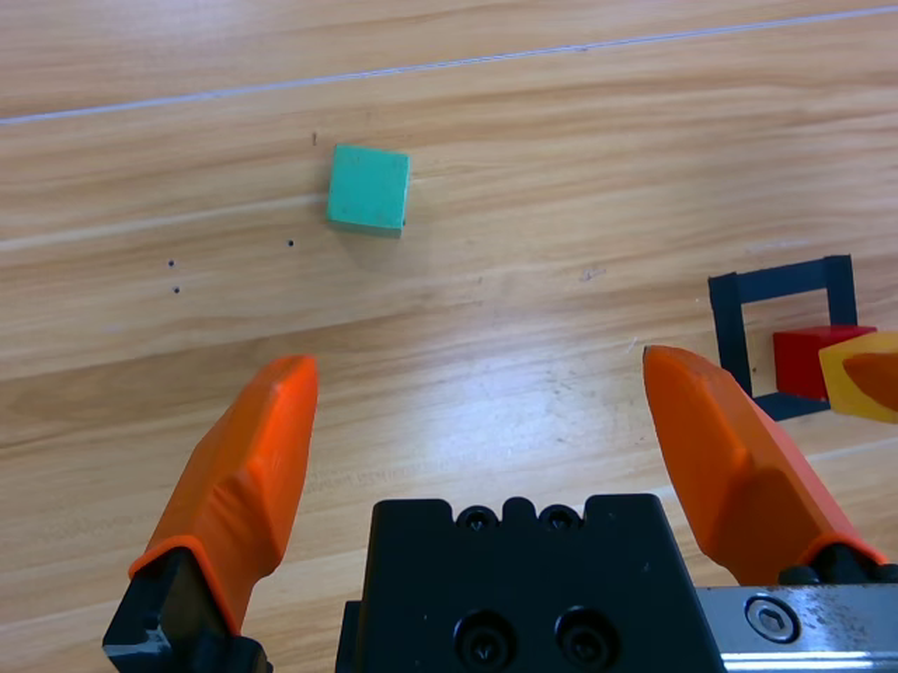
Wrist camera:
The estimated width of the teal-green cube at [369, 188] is 4.2 centimeters.
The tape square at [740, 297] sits 35.9 centimeters from the camera.
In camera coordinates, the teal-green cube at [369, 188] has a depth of 29.0 centimeters.
